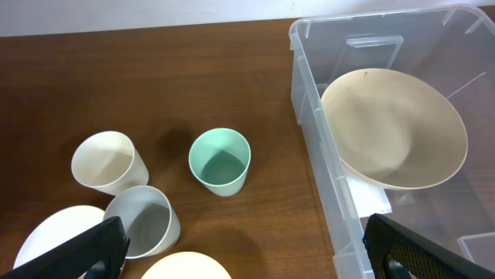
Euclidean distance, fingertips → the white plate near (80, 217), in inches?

12.8in

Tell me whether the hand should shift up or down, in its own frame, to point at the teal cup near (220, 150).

down

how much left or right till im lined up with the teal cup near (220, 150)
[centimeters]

3.9cm left

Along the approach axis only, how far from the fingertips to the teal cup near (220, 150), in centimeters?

25.4cm

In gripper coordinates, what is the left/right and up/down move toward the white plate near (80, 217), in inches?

8.7in left / 6.4in down

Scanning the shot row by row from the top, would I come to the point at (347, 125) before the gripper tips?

yes

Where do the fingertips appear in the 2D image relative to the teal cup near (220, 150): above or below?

below

